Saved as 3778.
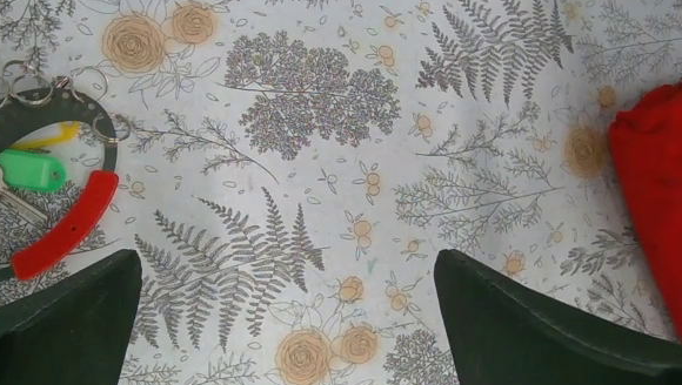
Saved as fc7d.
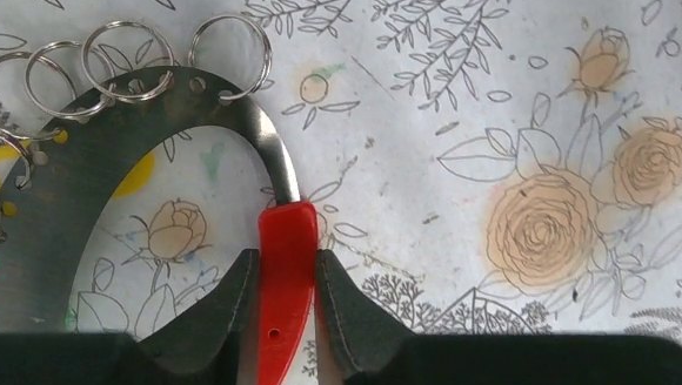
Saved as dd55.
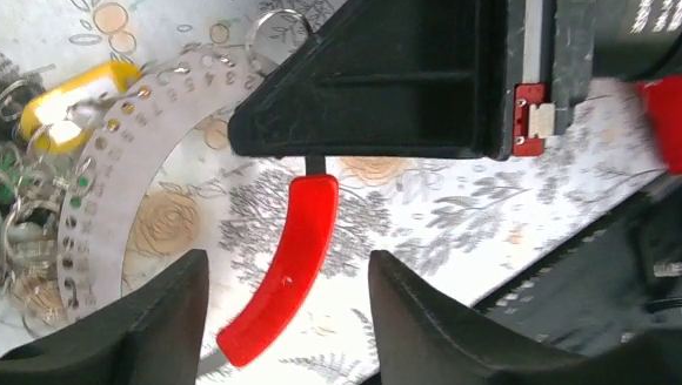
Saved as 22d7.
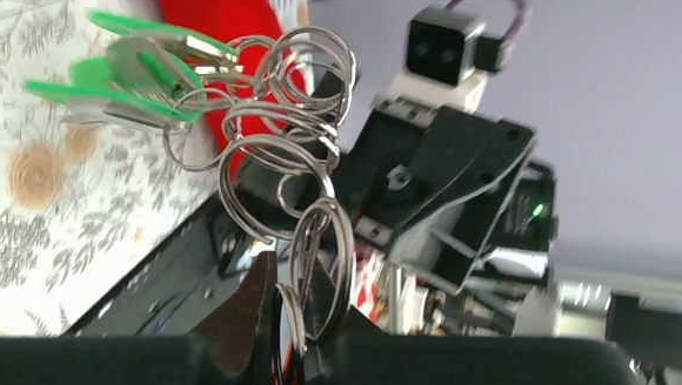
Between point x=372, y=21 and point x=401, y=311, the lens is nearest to point x=372, y=21.
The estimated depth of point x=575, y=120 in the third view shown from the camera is 31.7 cm.
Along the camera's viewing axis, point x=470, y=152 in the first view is 40.1 cm out.
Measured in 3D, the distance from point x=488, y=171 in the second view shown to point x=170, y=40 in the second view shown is 10.3 cm.
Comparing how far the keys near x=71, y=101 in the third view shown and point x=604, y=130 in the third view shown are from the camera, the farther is point x=604, y=130 in the third view shown.
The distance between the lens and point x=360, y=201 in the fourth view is 31.1 cm.
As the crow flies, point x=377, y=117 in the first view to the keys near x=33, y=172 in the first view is 23.2 cm.
